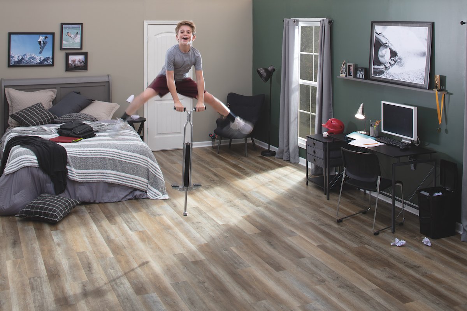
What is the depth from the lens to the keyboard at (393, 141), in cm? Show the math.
Edges: (377, 137), (409, 146)
Actual size across the line of sight ≈ 36.9 cm
Apparent size = sqrt((409 - 377)^2 + (146 - 137)^2) = 33 px
Focal length ≈ 510 px
Distance = focal length * actual size / apparent size = 510 * 36.9 / 33 = 570.3 cm
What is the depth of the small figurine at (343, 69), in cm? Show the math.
Edges: (343, 60), (343, 76)
Actual size across the line of sight ≈ 21.0 cm
Apparent size = 76 - 60 = 16 px
Distance = focal length * actual size / apparent size = 510 * 21.0 / 16 = 669.4 cm
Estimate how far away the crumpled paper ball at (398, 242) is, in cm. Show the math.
Edges: (391, 242), (404, 245)
Actual size across the line of sight ≈ 12.6 cm
Apparent size = sqrt((404 - 391)^2 + (245 - 242)^2) = 13 px
Distance = focal length * actual size / apparent size = 510 * 12.6 / 13 = 494.3 cm
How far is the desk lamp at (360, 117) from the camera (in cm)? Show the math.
Edges: (361, 103), (367, 135)
Actual size across the line of sight ≈ 38.1 cm
Apparent size = sqrt((367 - 361)^2 + (135 - 103)^2) = 33 px
Distance = focal length * actual size / apparent size = 510 * 38.1 / 33 = 588.8 cm
